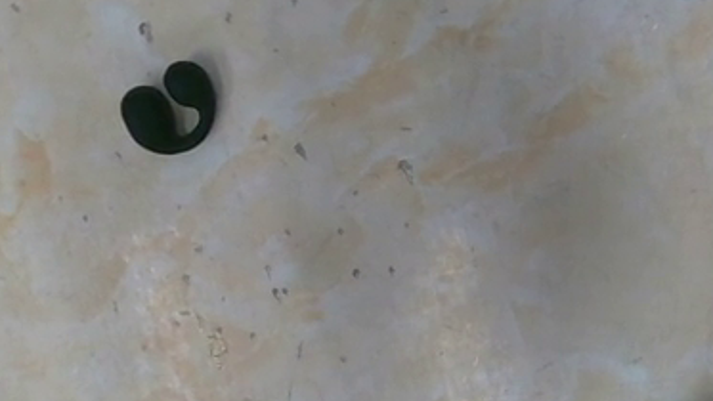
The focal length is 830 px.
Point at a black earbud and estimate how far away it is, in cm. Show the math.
Pixel: (148, 113)
Edges: (132, 137), (213, 87)
Size in pixels = sqrt((213 - 132)^2 + (137 - 87)^2) = 95 px
Physical size ≈ 2.7 cm
Depth = focal length * physical size / size in pixels = 830 * 2.7 / 95 = 23.6 cm
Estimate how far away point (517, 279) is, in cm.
21.9
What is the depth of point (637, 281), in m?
0.209
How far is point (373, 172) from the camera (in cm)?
22.4
